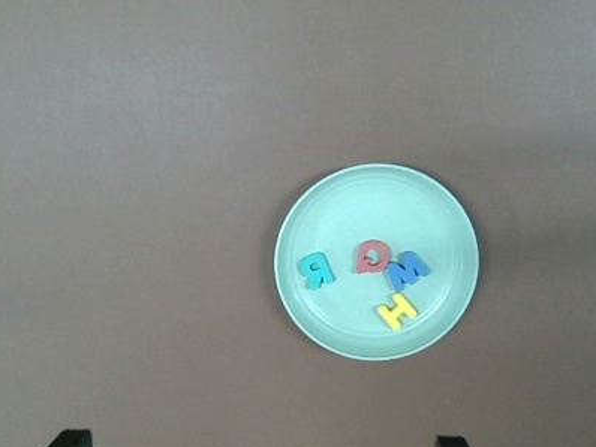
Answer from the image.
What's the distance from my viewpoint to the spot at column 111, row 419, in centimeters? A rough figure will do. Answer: about 64 centimeters
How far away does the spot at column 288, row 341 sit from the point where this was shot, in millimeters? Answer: about 618 millimeters
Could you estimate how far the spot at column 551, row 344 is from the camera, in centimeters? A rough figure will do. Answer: about 60 centimeters
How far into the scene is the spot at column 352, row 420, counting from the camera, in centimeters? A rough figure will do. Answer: about 63 centimeters
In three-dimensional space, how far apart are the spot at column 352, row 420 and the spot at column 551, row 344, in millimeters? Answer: about 228 millimeters
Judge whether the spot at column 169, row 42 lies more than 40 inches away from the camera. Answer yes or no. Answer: no
